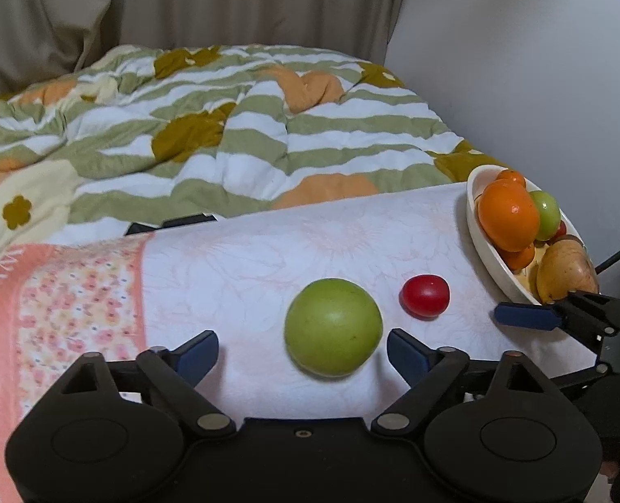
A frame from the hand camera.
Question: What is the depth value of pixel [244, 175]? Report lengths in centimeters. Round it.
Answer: 47 centimeters.

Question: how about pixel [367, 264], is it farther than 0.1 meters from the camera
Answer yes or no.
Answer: Yes.

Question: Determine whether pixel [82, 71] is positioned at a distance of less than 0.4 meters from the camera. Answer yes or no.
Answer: No.

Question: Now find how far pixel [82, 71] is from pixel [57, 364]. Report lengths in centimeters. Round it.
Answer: 105 centimeters.

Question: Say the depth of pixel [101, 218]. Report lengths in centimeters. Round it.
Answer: 41 centimeters.

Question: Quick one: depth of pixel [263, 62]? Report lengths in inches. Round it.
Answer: 30 inches.

